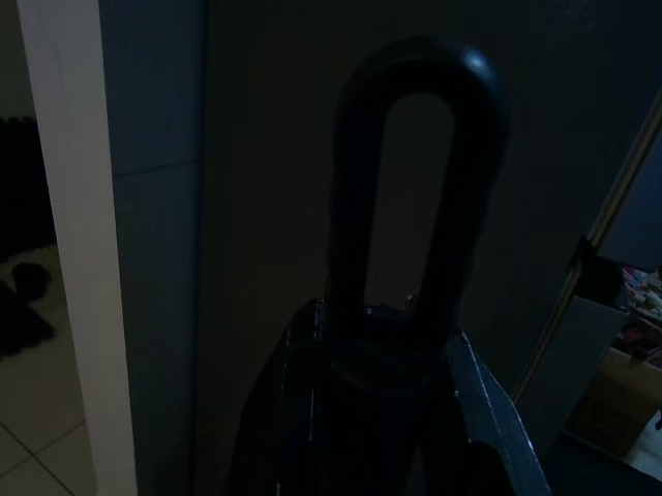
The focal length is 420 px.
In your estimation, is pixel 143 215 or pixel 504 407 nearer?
pixel 504 407

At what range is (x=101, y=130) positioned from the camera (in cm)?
45.9

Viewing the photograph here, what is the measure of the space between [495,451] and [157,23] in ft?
1.703

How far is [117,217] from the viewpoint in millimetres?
500

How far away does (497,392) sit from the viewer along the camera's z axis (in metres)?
0.072

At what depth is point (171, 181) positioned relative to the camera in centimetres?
54.6

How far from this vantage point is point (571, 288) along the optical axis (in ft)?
1.285

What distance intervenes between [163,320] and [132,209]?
192 millimetres

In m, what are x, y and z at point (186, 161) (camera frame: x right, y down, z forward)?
(-0.196, -0.112, 0.556)

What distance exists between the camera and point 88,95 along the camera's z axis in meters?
0.457

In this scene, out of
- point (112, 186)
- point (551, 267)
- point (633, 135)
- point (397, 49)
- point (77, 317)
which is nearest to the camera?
point (397, 49)

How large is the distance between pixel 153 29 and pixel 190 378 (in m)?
0.546

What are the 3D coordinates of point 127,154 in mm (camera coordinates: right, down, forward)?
(-237, -105, 481)

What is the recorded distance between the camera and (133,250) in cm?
53.7

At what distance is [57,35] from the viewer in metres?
0.454

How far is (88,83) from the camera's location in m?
0.451

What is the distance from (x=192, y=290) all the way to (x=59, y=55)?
0.348m

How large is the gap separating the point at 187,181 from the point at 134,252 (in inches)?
4.54

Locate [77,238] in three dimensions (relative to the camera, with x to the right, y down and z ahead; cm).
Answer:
(-34.7, -1.2, 56.6)

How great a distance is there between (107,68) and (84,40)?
0.139 ft

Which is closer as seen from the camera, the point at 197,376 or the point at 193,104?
the point at 193,104

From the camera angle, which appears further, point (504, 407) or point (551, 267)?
point (551, 267)

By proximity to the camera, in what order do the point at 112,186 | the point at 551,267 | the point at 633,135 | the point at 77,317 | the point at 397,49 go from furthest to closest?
1. the point at 77,317
2. the point at 112,186
3. the point at 551,267
4. the point at 633,135
5. the point at 397,49
